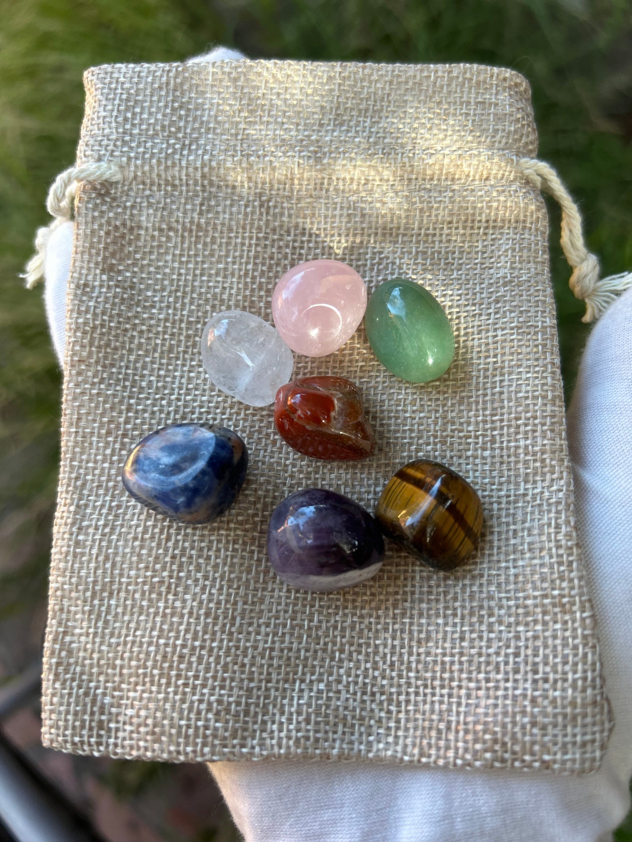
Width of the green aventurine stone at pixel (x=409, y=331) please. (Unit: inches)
Approximately 0.6 inches.
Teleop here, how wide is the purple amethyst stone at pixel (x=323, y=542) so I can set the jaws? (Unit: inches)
Approximately 0.7 inches.
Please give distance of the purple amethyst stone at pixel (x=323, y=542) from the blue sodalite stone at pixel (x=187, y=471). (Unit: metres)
Approximately 0.027 metres.
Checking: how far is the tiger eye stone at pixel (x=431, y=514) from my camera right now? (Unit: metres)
Approximately 0.146 metres.
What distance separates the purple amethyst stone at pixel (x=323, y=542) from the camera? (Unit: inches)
Approximately 5.7 inches.
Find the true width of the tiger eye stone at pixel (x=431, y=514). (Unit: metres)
Approximately 0.019 metres.
